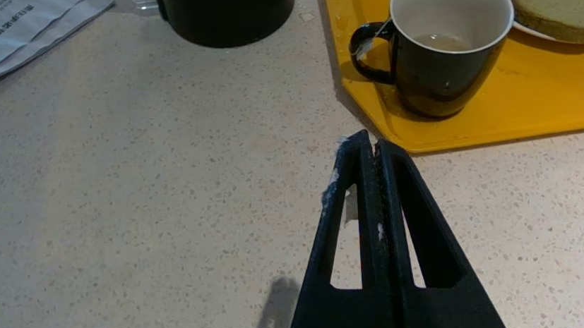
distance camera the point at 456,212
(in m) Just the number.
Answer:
0.351
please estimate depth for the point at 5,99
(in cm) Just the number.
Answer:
44.6
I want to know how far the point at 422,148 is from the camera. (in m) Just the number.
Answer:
0.370
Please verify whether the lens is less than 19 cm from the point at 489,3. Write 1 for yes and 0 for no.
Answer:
0
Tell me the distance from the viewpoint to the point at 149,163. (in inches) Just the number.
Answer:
15.7
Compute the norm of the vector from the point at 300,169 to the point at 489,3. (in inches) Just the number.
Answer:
7.8
